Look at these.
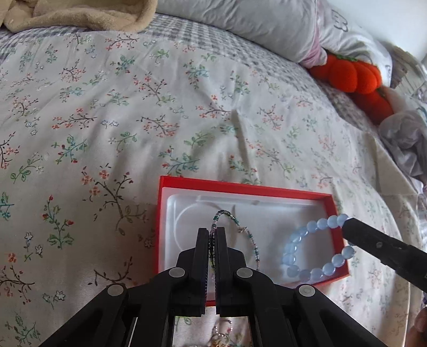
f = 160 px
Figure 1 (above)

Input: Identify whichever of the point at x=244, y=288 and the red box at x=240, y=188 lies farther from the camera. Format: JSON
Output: {"value": "red box at x=240, y=188"}
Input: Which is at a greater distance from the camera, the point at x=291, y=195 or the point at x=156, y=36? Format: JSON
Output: {"value": "point at x=156, y=36"}
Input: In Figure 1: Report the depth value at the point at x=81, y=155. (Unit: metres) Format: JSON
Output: {"value_m": 0.175}
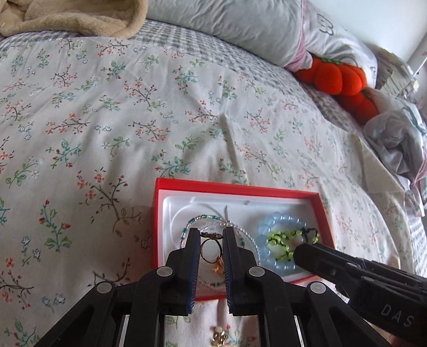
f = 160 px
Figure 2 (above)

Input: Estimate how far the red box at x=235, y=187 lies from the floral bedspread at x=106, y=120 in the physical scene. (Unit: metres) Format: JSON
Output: {"value_m": 0.194}
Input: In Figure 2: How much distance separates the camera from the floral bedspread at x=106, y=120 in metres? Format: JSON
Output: {"value_m": 0.226}
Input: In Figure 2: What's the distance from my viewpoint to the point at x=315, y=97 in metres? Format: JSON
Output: {"value_m": 0.605}
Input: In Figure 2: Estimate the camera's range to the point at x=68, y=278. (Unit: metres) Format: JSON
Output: {"value_m": 0.114}
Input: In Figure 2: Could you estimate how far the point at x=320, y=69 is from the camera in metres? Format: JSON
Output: {"value_m": 0.588}
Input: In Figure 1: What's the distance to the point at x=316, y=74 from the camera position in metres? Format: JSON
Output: {"value_m": 0.597}
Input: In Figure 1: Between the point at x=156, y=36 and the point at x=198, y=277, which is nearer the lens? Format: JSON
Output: {"value": "point at x=198, y=277"}
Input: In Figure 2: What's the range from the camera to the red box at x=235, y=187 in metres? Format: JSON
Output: {"value_m": 0.171}
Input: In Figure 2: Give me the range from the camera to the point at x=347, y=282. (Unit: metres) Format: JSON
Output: {"value_m": 0.084}
